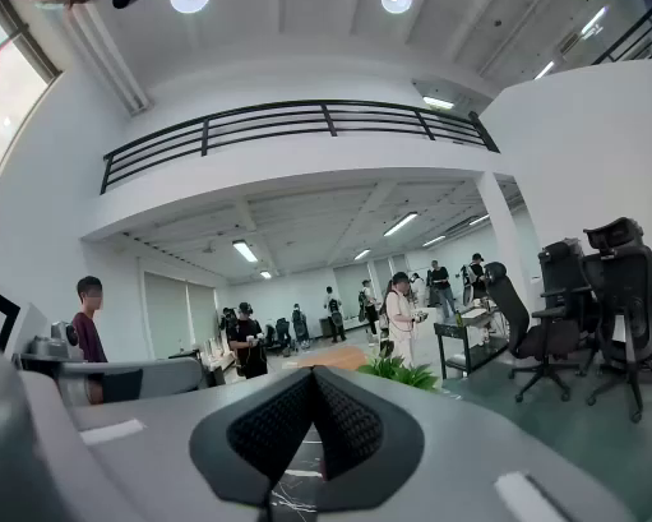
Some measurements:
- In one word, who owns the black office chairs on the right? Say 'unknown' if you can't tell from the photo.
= Unknown
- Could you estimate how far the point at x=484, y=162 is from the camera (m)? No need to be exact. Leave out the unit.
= 2.4
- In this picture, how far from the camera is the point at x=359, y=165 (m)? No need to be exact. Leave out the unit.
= 1.9
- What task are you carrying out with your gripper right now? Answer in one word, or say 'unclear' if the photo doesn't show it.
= Unclear
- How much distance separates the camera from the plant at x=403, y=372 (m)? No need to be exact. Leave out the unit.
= 0.5
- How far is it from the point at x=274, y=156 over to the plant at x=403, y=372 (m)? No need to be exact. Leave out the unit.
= 2.0
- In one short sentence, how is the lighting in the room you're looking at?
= The room is lit by ceiling lights, with some bright light also coming from a window at the upper left.
